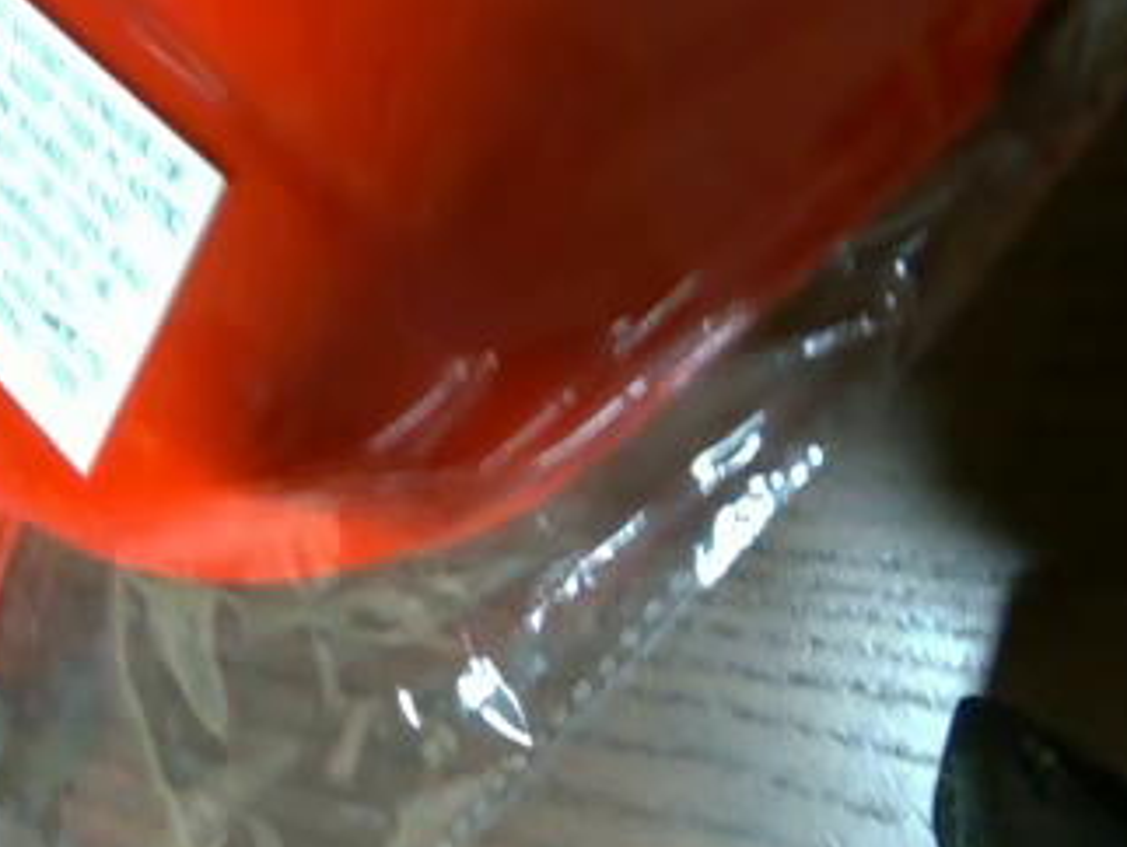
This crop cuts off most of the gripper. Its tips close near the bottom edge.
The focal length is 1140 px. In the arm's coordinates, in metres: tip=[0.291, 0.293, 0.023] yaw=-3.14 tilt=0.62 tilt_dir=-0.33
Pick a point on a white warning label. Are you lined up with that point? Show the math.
White warning label: at (19, 183)
Where the gripper would land if it went straight down: (628, 647)
Error right in the image ≈ -0.067 m
Error up in the image ≈ 0.048 m
Image right, in the arm's axes = (cos(yaw), sin(yaw)) = (cos(-3.14), sin(-3.14)) = (-1.000, -0.002)
Image up, in the arm's axes = (-sin(yaw), cos(yaw)) = (0.002, -1.000)
Move = error right * image right + error up * image up = -0.067 * (-1.000, -0.002) + 0.048 * (0.002, -1.000) = (0.067, -0.048) m
New position = tip + move = (0.291, 0.293) + (0.067, -0.048) = (0.358, 0.245) m
Length of the move = sqrt(0.067^2 + (-0.048)^2) = 0.082 m
Lined up (within 0.02 m)? 0.082 >= 0.02, so no
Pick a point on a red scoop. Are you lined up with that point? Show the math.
Red scoop: at (565, 22)
Where the gripper would land if it went straight down: (628, 647)
Error right in the image ≈ 0.000 m
Error up in the image ≈ 0.063 m
Image right, in the arm's axes = (cos(yaw), sin(yaw)) = (cos(-3.14), sin(-3.14)) = (-1.000, -0.002)
Image up, in the arm's axes = (-sin(yaw), cos(yaw)) = (0.002, -1.000)
Move = error right * image right + error up * image up = 0.000 * (-1.000, -0.002) + 0.063 * (0.002, -1.000) = (0.000, -0.063) m
New position = tip + move = (0.291, 0.293) + (0.000, -0.063) = (0.291, 0.230) m
Length of the move = sqrt(0.000^2 + (-0.063)^2) = 0.063 m
Lined up (within 0.02 m)? 0.063 >= 0.02, so no
